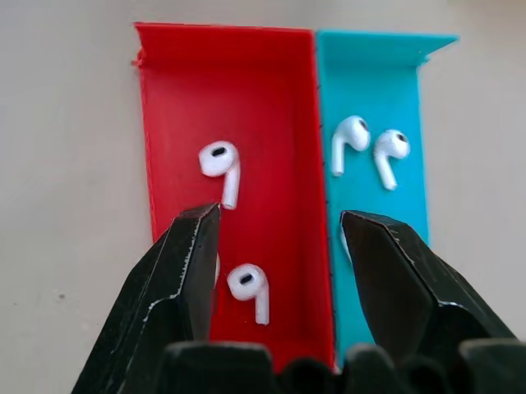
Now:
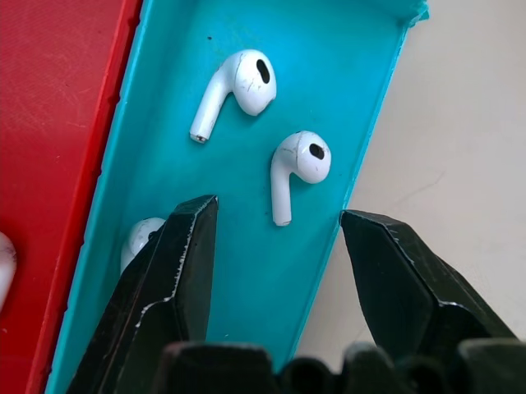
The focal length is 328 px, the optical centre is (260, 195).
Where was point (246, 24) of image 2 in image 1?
[343, 103]
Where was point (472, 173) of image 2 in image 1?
[496, 134]
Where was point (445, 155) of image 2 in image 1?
[476, 130]
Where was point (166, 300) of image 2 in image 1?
on the gripper
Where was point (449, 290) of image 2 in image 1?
on the gripper
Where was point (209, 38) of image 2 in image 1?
[329, 119]
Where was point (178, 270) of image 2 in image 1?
on the gripper
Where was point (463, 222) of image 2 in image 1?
[503, 165]
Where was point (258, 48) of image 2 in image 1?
[353, 113]
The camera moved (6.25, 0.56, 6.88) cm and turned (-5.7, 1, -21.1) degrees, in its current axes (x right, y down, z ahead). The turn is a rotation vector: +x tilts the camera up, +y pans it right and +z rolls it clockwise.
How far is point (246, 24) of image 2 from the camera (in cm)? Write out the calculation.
In image 1: (343, 103)
Lens distortion: small
Without the rotation = (343, 103) rotated by (5.7, -1, 21.1) degrees = (373, 104)
Disparity in x = 373 - 246 = 127 px
Pixels from centre = 373 - 260 = 113 px
Depth = (focal length · move right - pixels from centre · move ahead) / disparity = (328 · 6.25 - 113 · 6.88) / 127 = (2050 - 777.44) / 127 = 1272.56 / 127 = 10.0 cm
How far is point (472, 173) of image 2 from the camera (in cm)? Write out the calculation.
In image 1: (496, 134)
Lens distortion: small
Without the rotation = (496, 134) rotated by (5.7, -1, 21.1) degrees = (502, 190)
Disparity in x = 502 - 472 = 30 px
Pixels from centre = 502 - 260 = 242 px
Depth = (focal length · move right - pixels from centre · move ahead) / disparity = (328 · 6.25 - 242 · 6.88) / 30 = (2050 - 1664.96) / 30 = 385.04 / 30 = 12.8 cm
